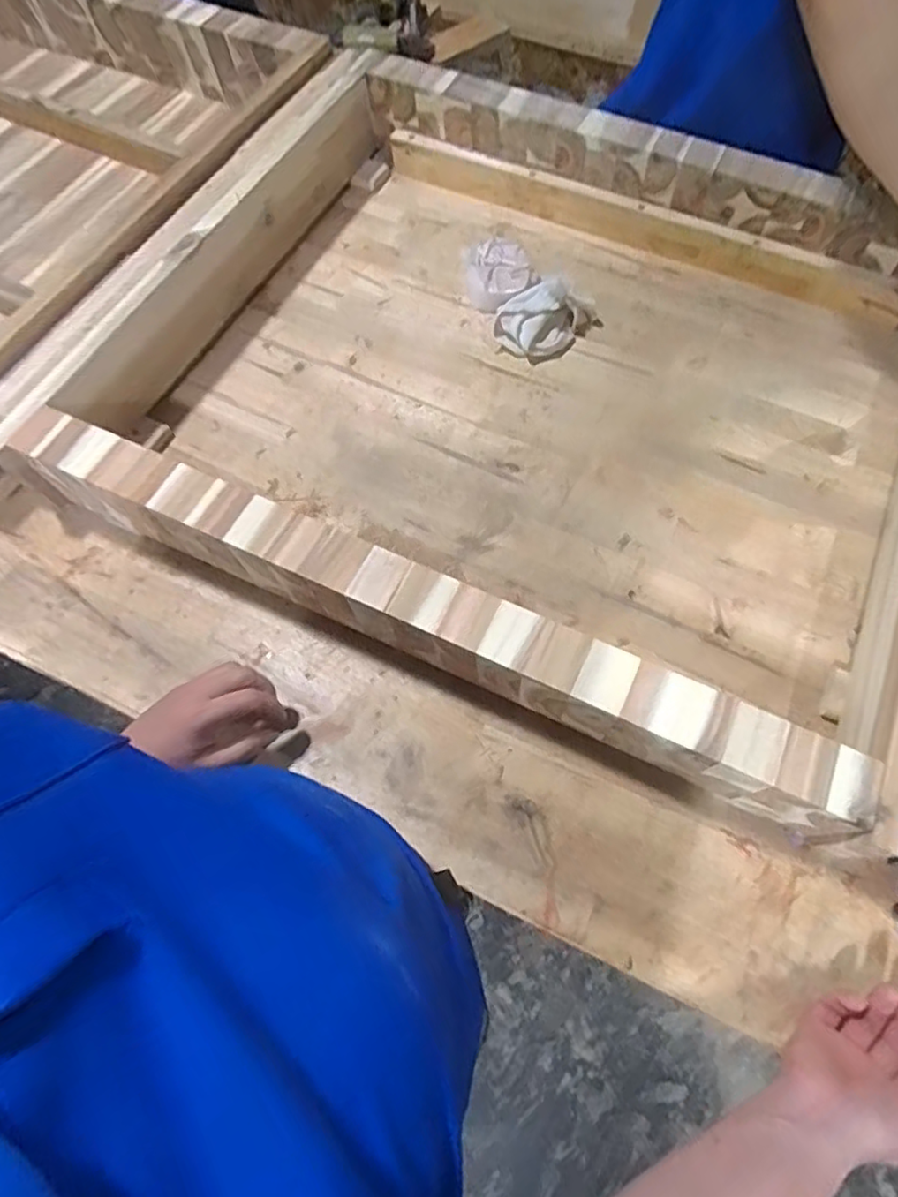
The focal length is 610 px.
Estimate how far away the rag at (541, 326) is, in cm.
73.0
